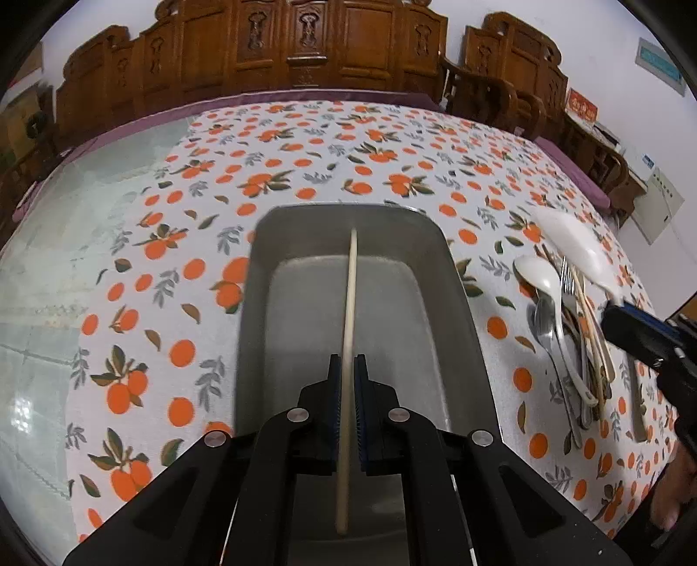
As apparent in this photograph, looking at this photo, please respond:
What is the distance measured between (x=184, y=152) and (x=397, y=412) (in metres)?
0.436

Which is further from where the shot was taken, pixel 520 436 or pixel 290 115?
pixel 290 115

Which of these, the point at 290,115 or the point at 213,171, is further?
the point at 290,115

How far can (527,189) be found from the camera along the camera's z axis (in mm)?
341

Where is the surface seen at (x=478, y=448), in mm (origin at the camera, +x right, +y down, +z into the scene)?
(38, 44, 61)

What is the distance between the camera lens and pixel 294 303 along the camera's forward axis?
0.189 m

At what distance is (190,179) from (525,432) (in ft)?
1.411

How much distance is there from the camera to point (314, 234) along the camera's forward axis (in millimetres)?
192

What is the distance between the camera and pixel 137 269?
0.634 feet

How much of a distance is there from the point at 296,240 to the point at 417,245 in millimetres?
90

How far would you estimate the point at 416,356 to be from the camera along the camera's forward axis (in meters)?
0.175

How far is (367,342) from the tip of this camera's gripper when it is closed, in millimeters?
49

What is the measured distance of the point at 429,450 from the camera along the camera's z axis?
0.063 meters

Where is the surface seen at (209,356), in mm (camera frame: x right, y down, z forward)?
(-94, 41, 163)

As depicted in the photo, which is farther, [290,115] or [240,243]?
[290,115]

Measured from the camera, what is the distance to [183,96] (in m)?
0.764

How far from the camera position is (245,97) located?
0.766m

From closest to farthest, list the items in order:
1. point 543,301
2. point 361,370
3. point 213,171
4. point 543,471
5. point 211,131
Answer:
1. point 361,370
2. point 543,471
3. point 543,301
4. point 213,171
5. point 211,131

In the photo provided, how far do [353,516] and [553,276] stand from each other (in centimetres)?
26.9

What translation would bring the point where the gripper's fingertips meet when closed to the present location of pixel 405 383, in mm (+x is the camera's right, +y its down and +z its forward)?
(38, 22, 34)

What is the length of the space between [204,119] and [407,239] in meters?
0.486

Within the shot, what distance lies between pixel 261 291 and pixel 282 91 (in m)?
1.044

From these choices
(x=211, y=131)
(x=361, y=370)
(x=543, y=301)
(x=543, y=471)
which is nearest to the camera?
(x=361, y=370)

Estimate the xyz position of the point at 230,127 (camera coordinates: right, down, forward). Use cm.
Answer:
(-20.0, -28.8, 35.9)

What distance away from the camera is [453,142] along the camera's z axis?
0.391 metres

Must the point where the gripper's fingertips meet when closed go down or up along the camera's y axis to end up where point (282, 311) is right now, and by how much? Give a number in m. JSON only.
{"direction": "up", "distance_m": 0.024}

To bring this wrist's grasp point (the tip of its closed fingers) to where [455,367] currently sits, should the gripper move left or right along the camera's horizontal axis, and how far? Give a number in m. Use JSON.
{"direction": "right", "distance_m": 0.067}
